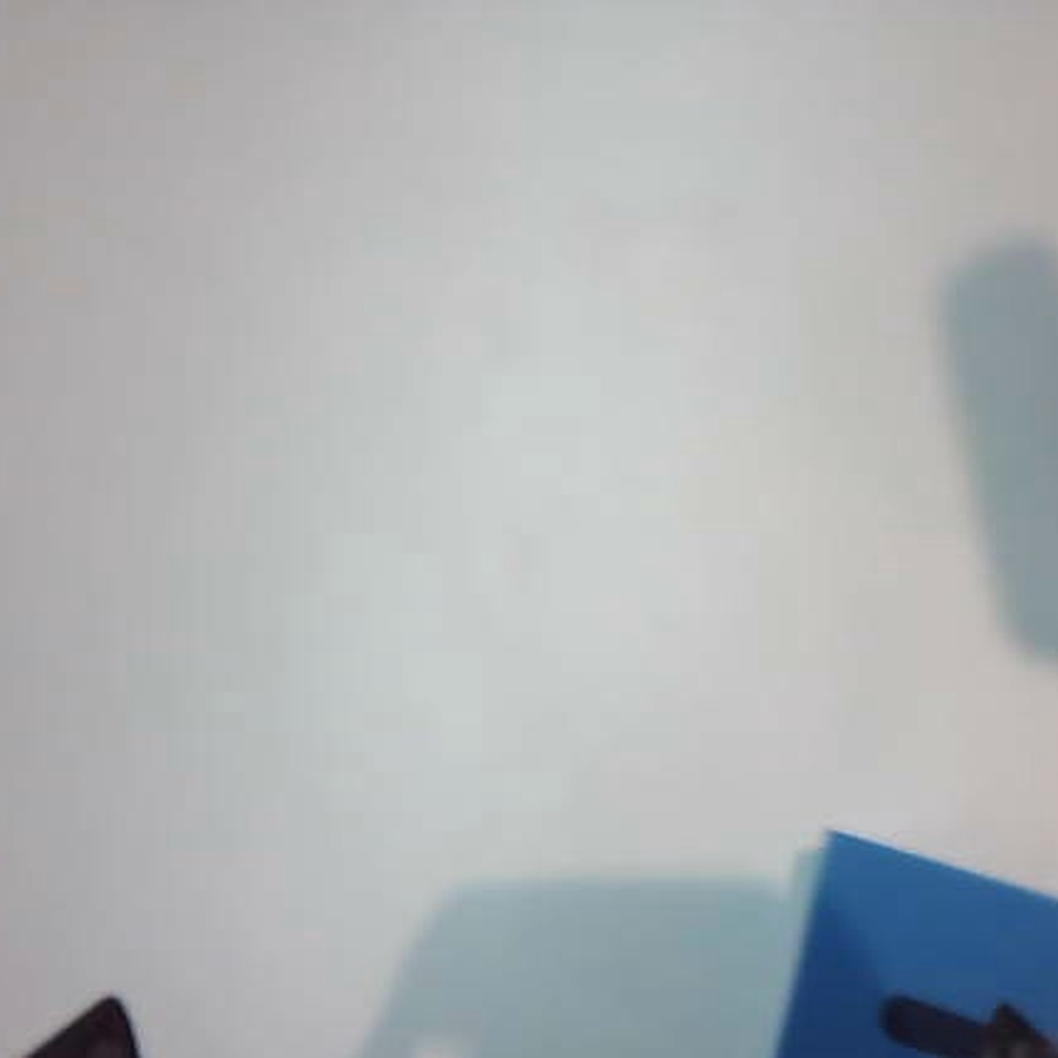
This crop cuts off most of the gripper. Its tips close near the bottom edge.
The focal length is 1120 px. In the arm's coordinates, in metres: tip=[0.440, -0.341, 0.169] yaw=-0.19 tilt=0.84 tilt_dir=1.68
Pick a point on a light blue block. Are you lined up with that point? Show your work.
Light blue block: pixel (962, 1014)
Spot straight below the gripper: (766, 996)
Gap right in the picture ≈ 0.029 m
Gap up in the picture ≈ -0.002 m
Picture right, in the arm's axes = (cos(yaw), sin(yaw)) = (cos(-0.19), sin(-0.19)) = (0.982, -0.189)
Picture up, in the arm's axes = (-sin(yaw), cos(yaw)) = (0.189, 0.982)
Move = gap right × picture right + gap up × picture up = 0.029 × (0.982, -0.189) + (-0.002) × (0.189, 0.982) = (0.028, -0.007) m
New position = tip + move = (0.440, -0.341) + (0.028, -0.007) = (0.468, -0.348) m
Distance to move = √(0.028² + (-0.007)²) = 0.029 m
Lined up (within 0.02 m)? 0.029 ≥ 0.02, so no
